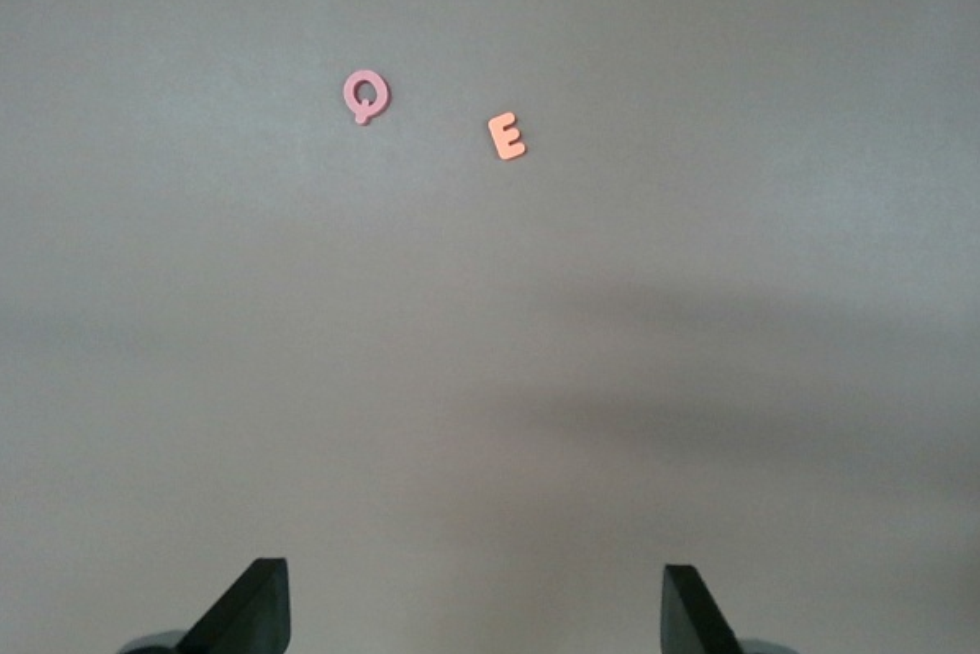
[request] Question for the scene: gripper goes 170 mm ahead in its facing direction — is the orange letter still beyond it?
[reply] Yep
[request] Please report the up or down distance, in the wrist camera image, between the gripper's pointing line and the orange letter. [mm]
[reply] 206 mm up
